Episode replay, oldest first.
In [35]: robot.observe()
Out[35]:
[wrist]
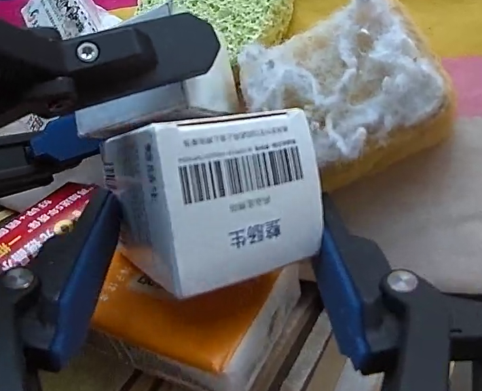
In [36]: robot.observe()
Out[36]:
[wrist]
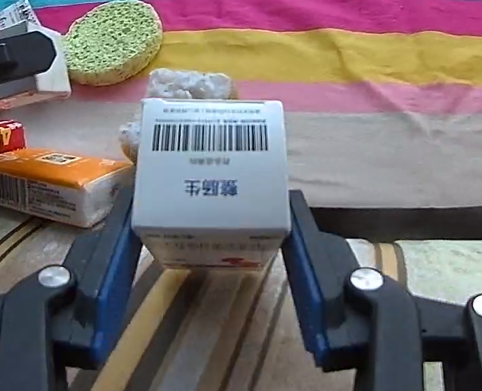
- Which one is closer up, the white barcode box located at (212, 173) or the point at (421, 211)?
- the white barcode box located at (212, 173)
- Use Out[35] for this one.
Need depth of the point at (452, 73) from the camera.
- about 130 mm
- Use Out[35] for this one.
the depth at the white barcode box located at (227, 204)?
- about 91 mm
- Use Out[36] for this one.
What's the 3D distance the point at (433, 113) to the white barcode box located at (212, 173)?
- about 175 mm
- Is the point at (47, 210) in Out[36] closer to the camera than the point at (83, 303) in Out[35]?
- no
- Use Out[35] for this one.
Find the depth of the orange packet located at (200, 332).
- about 113 mm
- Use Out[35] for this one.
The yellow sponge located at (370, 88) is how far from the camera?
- about 116 mm
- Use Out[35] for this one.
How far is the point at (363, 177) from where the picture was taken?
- about 141 mm
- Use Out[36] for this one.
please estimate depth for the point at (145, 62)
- about 267 mm
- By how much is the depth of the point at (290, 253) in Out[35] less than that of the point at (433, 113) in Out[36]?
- 126 mm
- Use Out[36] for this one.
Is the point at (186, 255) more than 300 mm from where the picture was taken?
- no
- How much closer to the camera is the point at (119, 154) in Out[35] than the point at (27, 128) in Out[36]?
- 158 mm
